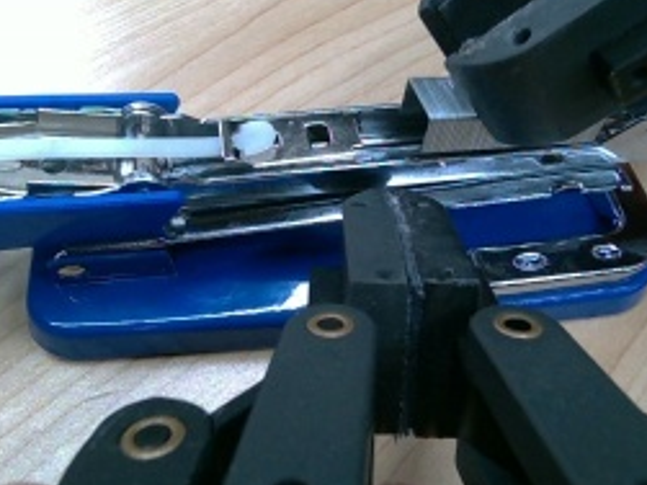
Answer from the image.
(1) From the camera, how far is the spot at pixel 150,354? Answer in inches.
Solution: Around 4.3 in.
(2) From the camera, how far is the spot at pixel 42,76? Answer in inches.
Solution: Around 5.9 in.
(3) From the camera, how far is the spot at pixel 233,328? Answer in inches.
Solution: Around 4.2 in.
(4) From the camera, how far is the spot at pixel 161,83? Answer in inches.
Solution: Around 6.0 in.
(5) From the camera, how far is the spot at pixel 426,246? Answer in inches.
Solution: Around 2.8 in.
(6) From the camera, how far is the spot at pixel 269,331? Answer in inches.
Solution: Around 4.3 in.
